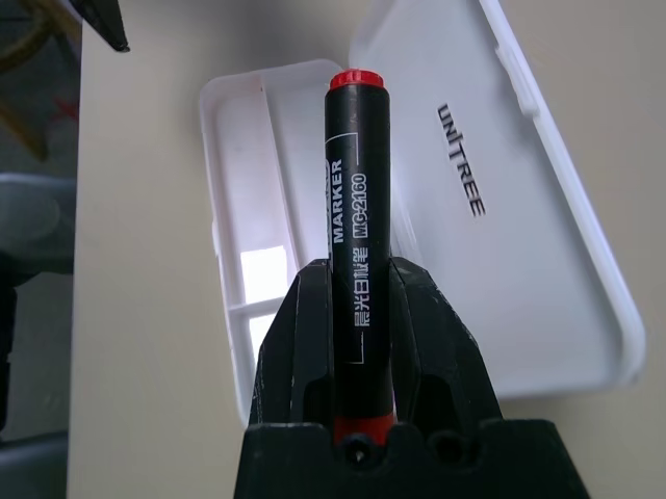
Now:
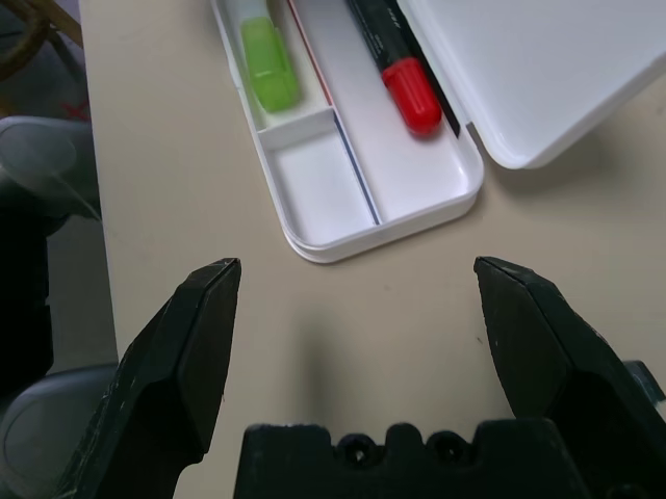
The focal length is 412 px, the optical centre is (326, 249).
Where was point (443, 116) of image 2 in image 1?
hidden
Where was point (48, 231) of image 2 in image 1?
[18, 282]
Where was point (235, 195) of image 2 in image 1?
[201, 358]
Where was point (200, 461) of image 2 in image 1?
on the gripper
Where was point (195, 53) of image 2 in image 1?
[183, 198]
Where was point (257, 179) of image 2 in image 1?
[223, 344]
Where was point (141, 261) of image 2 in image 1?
[103, 412]
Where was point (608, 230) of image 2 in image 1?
hidden
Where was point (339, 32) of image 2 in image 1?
[319, 206]
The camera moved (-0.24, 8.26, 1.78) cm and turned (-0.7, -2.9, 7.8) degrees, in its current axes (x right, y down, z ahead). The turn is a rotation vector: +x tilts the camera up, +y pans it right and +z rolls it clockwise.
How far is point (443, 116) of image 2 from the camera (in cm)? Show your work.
Same point in image 1: hidden, so can't triangulate
Estimated depth ~ 18.1 cm
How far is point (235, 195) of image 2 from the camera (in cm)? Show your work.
Same point in image 1: (201, 358)
Lens distortion: small
Without the rotation = (201, 358) rotated by (0.7, 2.9, -7.8) degrees = (239, 366)
Shift in y = 366 - 195 = 171 px
Pixels from centre = 366 - 249 = 117 px
Depth = (focal length * move down - pixels from centre * move ahead) / shift = (412 * 8.26 - 117 * 1.78) / 171 = (3403.12 - 208.26) / 171 = 3194.86 / 171 = 18.7 cm
